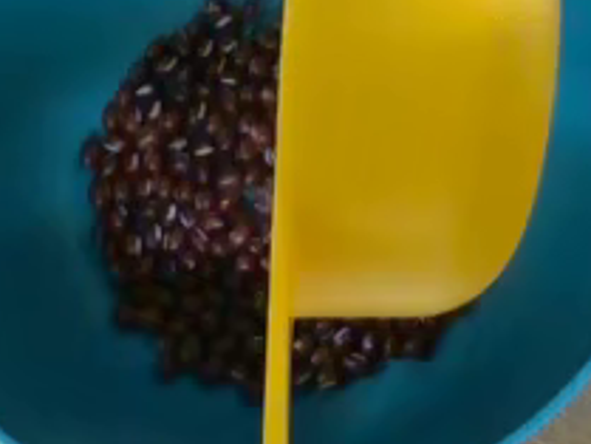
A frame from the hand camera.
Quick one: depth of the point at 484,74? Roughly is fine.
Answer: ~0.11 m
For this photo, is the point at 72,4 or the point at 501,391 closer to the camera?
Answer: the point at 501,391
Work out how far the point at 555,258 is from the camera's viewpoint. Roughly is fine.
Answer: ~0.21 m
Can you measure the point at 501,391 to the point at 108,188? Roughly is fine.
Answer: ~0.12 m
